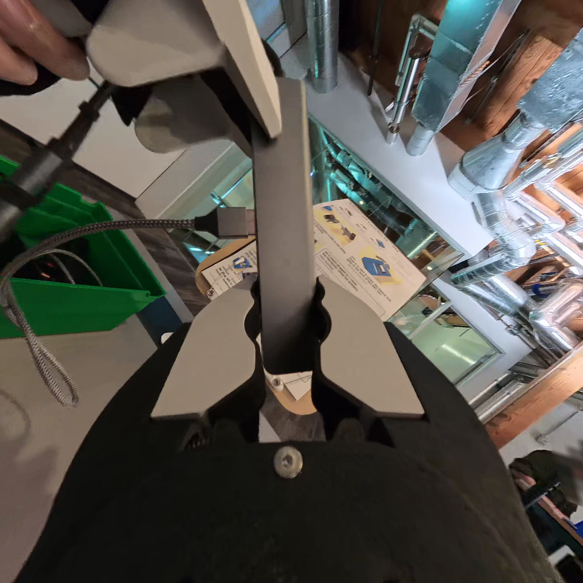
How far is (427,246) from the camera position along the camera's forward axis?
163.57 inches

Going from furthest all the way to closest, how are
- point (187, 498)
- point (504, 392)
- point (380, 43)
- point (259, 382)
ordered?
point (504, 392) > point (380, 43) > point (259, 382) > point (187, 498)

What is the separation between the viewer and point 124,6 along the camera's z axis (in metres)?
0.09

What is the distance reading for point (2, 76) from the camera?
0.11m

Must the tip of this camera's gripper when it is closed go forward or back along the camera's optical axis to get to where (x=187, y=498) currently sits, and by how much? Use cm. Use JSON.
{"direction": "back", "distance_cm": 10.0}

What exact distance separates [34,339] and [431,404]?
273 millimetres

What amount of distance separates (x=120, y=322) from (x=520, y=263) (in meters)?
3.11

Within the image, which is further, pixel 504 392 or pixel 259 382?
pixel 504 392

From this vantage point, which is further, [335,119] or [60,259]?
[335,119]

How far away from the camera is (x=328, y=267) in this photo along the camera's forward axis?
1.583ft

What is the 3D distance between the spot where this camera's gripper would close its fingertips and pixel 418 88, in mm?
2738

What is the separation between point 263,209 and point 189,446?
93 millimetres

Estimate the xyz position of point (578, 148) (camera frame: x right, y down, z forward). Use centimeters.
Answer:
(178.2, -88.9, 151.6)

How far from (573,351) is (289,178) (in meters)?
3.47

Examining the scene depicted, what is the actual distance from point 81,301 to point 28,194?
250 mm

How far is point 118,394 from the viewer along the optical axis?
0.07 m

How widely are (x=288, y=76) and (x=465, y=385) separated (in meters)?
4.73

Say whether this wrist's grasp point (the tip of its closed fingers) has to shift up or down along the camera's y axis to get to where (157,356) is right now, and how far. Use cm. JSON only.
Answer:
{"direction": "down", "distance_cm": 2.8}

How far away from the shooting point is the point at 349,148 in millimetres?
2872

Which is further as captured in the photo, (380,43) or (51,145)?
(380,43)

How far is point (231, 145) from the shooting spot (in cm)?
301.4

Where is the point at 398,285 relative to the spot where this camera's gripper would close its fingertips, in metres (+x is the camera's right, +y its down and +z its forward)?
(0.219, -0.005, 0.353)

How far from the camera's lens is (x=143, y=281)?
0.39 m

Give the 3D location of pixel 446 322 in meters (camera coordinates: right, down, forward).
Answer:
(2.997, 0.595, 4.719)

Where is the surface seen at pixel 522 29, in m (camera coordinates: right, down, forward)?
(1.717, -1.950, 1.819)

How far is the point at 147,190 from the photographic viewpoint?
10.448 feet

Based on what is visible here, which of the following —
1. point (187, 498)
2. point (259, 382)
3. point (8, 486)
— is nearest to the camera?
point (187, 498)
